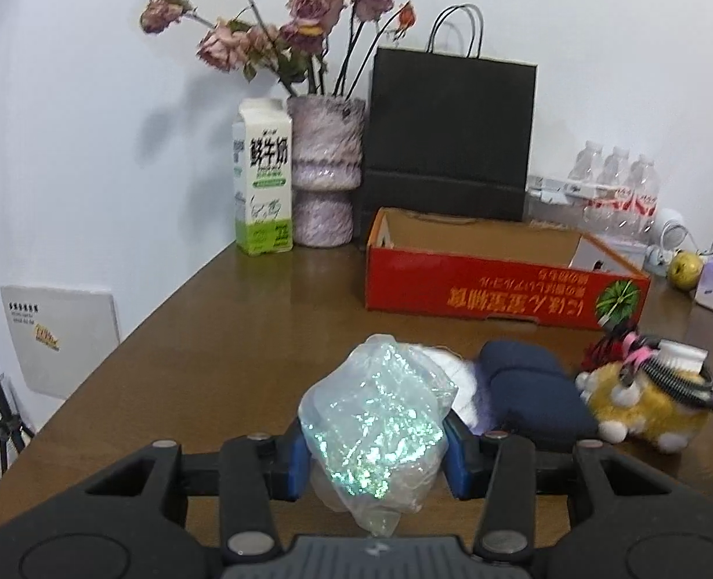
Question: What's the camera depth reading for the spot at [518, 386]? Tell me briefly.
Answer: Somewhere near 26.8 cm.

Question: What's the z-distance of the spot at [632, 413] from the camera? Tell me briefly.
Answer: 24.6 cm, roughly.

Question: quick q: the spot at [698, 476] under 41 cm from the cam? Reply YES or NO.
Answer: YES.

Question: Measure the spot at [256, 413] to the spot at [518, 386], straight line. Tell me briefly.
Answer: About 18.2 cm.

